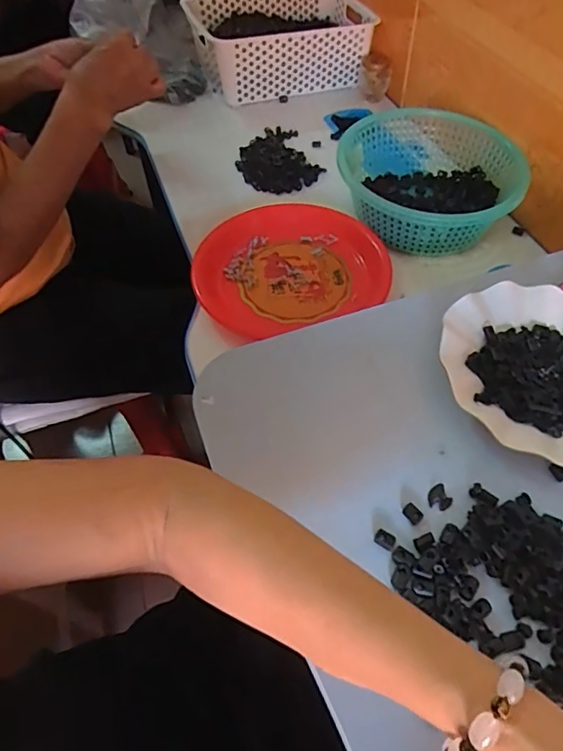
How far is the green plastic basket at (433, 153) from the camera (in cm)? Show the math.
Edges: (340, 175), (531, 175)
Physical size ≈ 25.5 cm
Size in the image = 531 − 340 = 191 px
Focal length ≈ 500 px
Depth = focal length × physical size ÷ size in the image = 500 × 25.5 ÷ 191 = 66.8 cm
